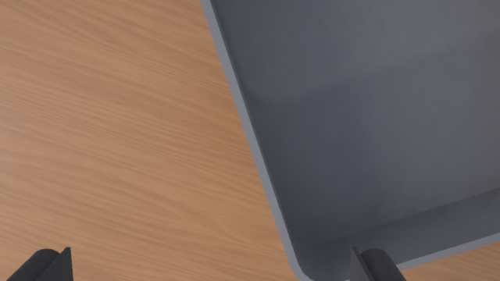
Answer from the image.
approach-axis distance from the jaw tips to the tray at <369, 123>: 0.132 metres
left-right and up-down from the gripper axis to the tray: 0.083 metres right and 0.021 metres up
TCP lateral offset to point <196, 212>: 0.020 metres left
